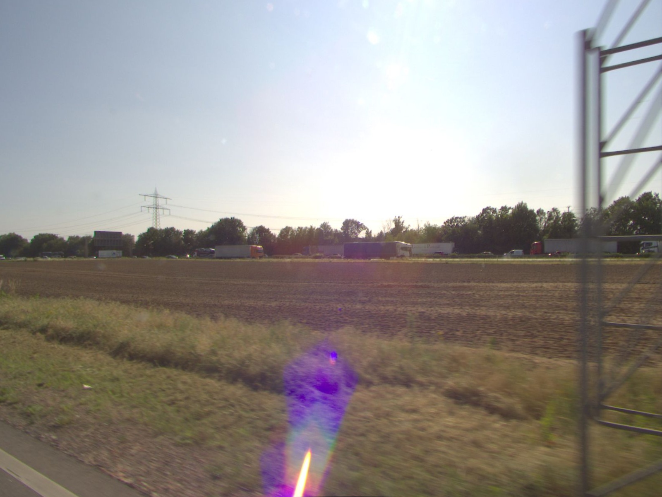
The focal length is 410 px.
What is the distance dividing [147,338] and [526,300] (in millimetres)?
12339

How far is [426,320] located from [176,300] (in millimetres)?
12466

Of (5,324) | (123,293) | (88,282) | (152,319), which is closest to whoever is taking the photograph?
(152,319)

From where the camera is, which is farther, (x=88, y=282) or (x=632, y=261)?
(x=632, y=261)

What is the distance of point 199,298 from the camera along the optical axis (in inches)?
778

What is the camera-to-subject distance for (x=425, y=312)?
12.1 meters

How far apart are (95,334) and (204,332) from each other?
2052 mm

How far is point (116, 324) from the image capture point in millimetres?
7927

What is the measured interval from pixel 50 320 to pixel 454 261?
70634 mm

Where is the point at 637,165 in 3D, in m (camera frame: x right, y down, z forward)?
(1.64, -0.43, 2.12)

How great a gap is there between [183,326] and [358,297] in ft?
33.6

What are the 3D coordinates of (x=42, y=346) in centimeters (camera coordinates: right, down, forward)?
(-512, 167, 741)

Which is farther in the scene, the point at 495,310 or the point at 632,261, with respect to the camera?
the point at 632,261

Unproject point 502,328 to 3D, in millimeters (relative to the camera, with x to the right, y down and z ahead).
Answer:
(4121, 1843, 9542)

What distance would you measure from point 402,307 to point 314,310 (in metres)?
2.94

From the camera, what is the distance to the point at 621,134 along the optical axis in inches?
136

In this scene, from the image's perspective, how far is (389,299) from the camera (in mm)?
16013

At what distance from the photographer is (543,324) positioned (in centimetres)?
961

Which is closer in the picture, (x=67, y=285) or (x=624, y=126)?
(x=624, y=126)

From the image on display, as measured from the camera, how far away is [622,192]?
217cm

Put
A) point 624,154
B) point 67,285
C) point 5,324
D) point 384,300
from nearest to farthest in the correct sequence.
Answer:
point 624,154 → point 5,324 → point 384,300 → point 67,285

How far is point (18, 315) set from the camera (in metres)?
9.96

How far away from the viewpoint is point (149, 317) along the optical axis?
939 cm
